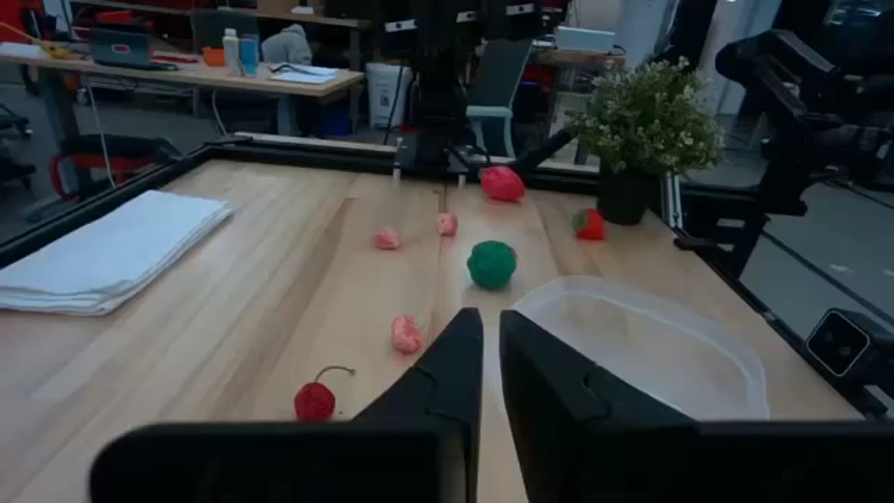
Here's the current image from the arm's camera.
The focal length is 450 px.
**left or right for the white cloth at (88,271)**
Left

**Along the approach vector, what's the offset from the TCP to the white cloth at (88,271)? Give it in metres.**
0.276m

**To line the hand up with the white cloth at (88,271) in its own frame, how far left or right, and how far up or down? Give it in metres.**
0.337m to the left and 0.095m down

